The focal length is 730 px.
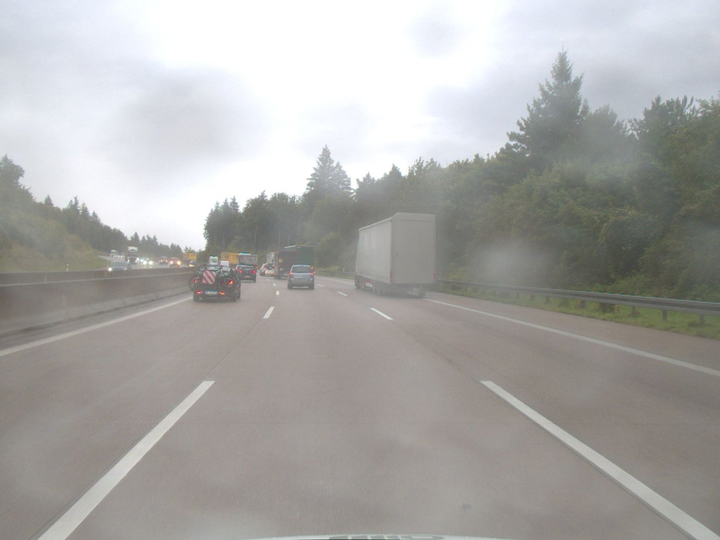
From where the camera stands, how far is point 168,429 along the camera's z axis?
23.0ft

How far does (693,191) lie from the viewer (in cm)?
2835

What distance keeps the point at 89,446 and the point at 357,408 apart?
2.89 metres

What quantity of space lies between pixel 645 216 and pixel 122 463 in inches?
1243

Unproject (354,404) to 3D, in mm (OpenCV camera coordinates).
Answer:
(-66, 1488, 8452)

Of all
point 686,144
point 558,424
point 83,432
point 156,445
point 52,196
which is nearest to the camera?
point 156,445

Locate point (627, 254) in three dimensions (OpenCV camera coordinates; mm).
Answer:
(12658, -675, 34670)

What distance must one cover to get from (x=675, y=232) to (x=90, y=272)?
24.4 m

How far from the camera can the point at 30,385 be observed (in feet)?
31.4

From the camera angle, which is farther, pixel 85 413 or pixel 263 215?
pixel 263 215

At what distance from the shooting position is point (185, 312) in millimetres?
24178

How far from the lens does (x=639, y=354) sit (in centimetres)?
1347

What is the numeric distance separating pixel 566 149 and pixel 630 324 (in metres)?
36.8

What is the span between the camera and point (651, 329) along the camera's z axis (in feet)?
62.2

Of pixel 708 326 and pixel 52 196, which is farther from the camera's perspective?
pixel 708 326

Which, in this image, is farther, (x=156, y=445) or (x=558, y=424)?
(x=558, y=424)

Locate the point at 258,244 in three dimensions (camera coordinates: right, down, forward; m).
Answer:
(-3.98, -0.97, 28.57)

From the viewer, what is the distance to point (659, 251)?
29.9 m

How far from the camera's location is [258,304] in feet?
93.9

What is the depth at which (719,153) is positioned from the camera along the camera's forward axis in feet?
100

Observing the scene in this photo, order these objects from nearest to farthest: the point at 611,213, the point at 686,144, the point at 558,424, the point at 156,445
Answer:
the point at 156,445 → the point at 558,424 → the point at 686,144 → the point at 611,213

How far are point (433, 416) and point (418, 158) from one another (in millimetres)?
29626

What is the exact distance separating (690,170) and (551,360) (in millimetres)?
22268
